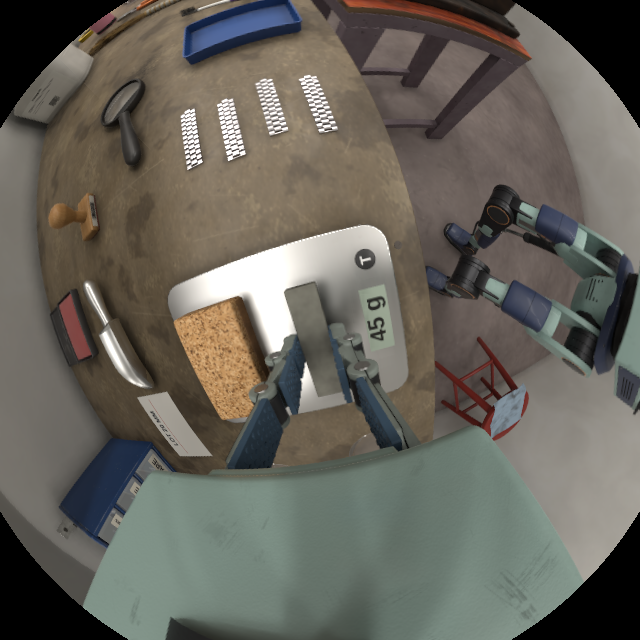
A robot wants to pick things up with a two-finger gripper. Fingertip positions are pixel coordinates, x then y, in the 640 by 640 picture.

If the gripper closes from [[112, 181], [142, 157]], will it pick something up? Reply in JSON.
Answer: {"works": false, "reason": "off_balance"}

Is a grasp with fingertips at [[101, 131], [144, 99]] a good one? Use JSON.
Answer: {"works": true}

